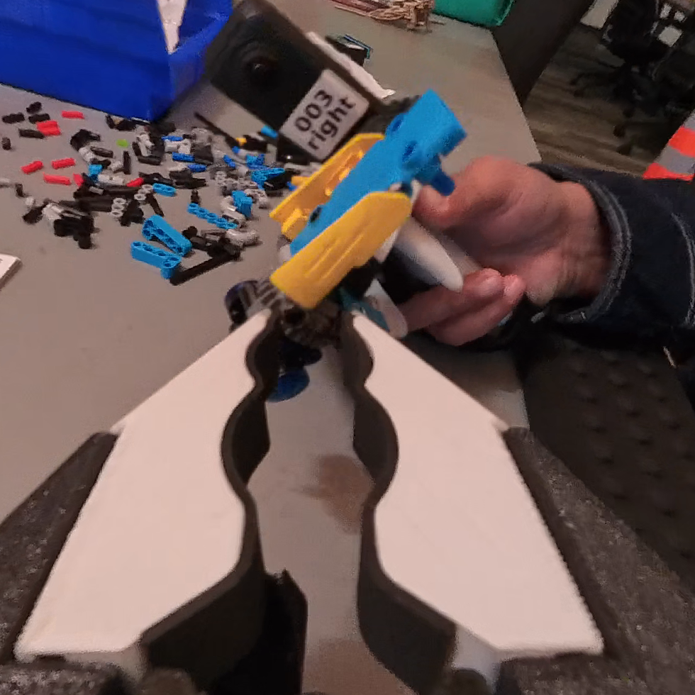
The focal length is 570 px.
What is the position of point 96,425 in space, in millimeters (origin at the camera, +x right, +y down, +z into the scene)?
(-109, 34, 240)

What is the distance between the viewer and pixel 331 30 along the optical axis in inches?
36.61

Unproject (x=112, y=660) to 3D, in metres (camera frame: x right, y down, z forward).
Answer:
(-0.026, 0.034, 0.059)

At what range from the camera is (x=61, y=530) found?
0.073 m

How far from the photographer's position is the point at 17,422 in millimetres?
230

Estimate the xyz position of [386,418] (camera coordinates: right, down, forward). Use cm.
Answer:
(0.6, 1.2, 9.8)

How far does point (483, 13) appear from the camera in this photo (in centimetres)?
128.6

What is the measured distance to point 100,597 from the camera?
6.5 centimetres

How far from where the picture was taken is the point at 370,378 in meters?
0.107

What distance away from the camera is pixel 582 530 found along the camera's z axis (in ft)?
0.255

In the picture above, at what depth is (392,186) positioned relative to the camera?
0.139 meters

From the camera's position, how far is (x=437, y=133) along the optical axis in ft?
0.450
